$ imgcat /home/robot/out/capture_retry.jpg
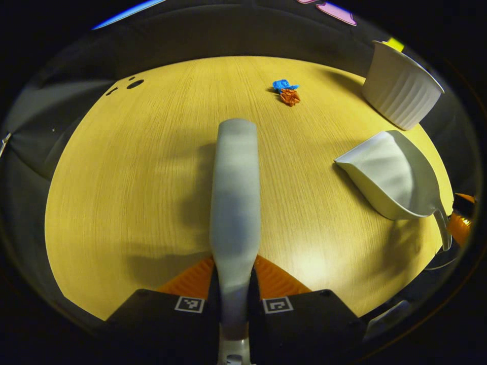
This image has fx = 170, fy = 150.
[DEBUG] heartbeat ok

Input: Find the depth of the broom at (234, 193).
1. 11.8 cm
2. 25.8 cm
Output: 1
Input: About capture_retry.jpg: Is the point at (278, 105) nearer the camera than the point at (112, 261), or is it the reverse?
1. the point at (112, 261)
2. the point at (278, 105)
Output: 1
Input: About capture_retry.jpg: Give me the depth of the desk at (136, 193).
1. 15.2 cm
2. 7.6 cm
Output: 1
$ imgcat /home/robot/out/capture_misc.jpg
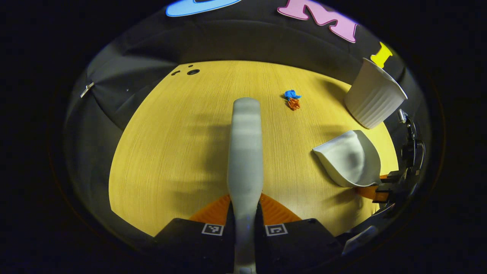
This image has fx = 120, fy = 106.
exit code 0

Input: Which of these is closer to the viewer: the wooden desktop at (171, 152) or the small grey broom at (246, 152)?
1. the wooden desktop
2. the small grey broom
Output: 2
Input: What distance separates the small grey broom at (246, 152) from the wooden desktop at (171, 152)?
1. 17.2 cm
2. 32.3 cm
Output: 1
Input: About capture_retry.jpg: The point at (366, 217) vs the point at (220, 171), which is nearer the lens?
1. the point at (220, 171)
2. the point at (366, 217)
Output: 1
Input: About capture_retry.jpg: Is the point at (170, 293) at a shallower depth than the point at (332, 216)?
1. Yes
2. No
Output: 1
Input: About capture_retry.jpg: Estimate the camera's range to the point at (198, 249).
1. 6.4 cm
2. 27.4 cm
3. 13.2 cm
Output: 3
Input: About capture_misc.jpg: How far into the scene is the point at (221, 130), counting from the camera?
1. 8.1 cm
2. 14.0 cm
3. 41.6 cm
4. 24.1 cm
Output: 4
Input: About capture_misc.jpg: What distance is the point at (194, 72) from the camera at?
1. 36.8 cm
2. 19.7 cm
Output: 1
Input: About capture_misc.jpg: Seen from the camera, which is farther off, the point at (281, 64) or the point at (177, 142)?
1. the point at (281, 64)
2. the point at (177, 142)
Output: 1
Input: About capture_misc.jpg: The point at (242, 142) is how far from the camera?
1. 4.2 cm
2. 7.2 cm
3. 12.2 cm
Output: 3
